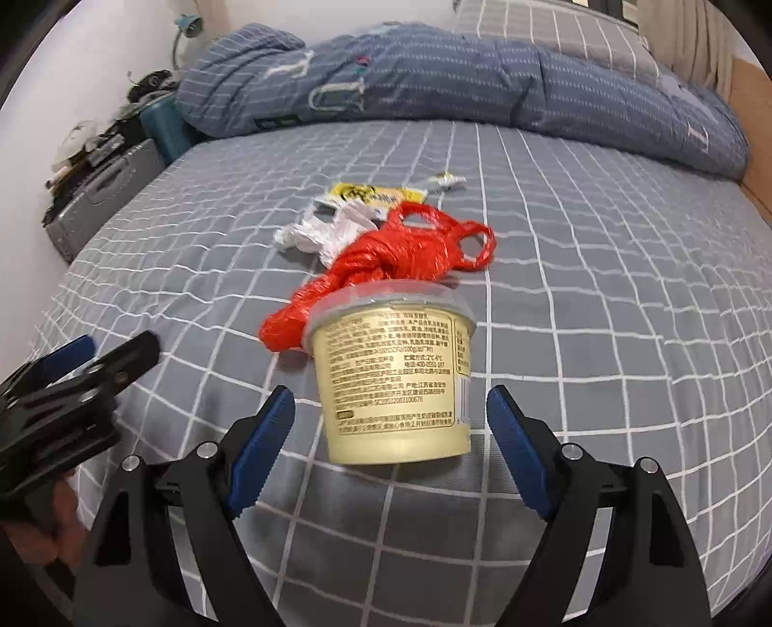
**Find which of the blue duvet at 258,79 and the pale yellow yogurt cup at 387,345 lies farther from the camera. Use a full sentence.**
Of the blue duvet at 258,79 and the pale yellow yogurt cup at 387,345, the more distant from the viewpoint is the blue duvet.

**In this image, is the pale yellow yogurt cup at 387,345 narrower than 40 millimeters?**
No

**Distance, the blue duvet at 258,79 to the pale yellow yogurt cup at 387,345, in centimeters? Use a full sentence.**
Going straight from the blue duvet at 258,79 to the pale yellow yogurt cup at 387,345 covers 88.8 centimeters.

